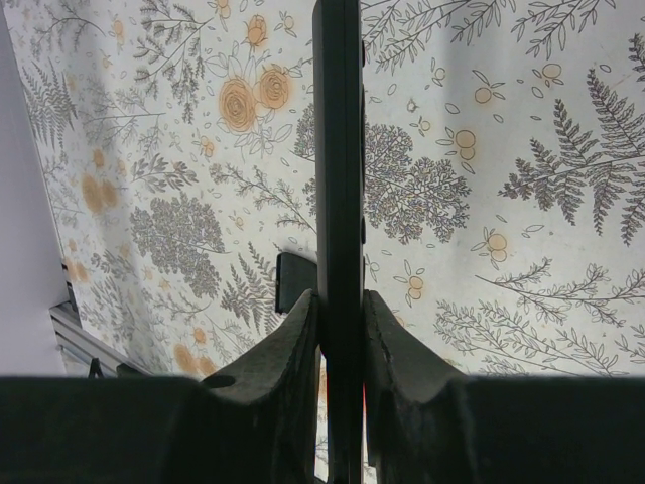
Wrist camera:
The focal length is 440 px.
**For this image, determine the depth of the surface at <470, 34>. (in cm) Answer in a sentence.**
Relative to the camera, the surface at <470, 34> sits at a depth of 21.7 cm.

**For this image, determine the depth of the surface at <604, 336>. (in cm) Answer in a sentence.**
Relative to the camera, the surface at <604, 336> sits at a depth of 21.8 cm.

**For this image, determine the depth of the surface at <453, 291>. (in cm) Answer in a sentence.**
Relative to the camera, the surface at <453, 291> sits at a depth of 26.6 cm.

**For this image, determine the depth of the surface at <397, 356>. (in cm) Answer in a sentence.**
Relative to the camera, the surface at <397, 356> sits at a depth of 8.8 cm.

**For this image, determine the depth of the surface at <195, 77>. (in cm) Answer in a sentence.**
Relative to the camera, the surface at <195, 77> sits at a depth of 35.1 cm.

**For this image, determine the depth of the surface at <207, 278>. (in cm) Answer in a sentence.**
Relative to the camera, the surface at <207, 278> sits at a depth of 42.4 cm.

